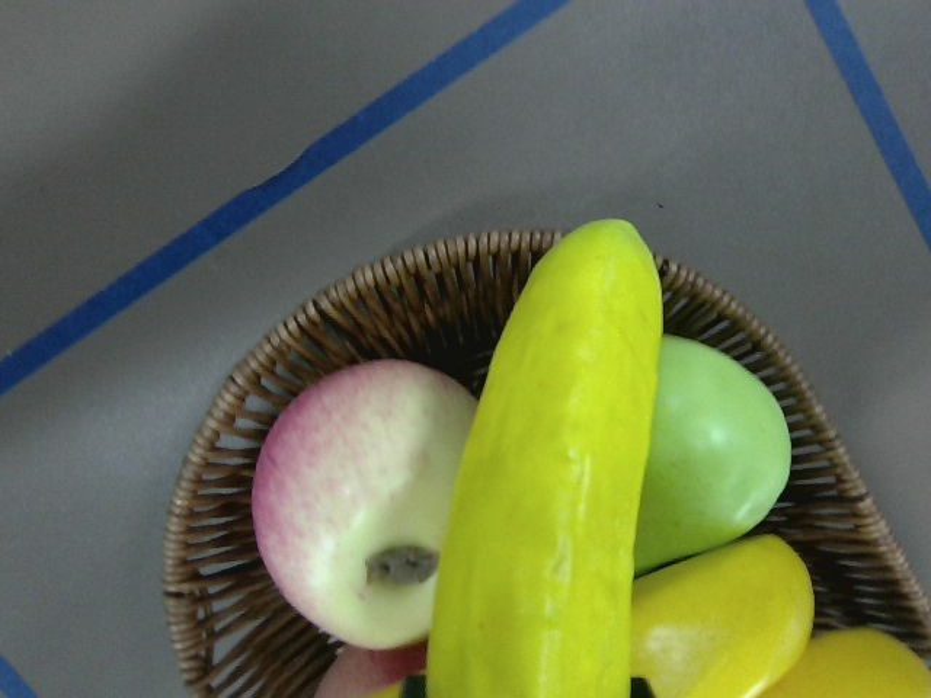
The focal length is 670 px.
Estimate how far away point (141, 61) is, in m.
0.229
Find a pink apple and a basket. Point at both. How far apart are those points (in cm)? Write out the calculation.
Pink apple: at (357, 464), depth: about 17.5 cm
Basket: at (431, 304), depth: about 22.2 cm
Gap across the image: about 4.8 cm
Depth gap = 22.2 - 17.5 = 4.7 cm
Total distance = sqrt(gap across the image^2 + depth gap^2) = sqrt(4.8^2 + 4.7^2) = 6.7 cm
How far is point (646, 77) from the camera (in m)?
0.238
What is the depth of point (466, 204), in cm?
24.3
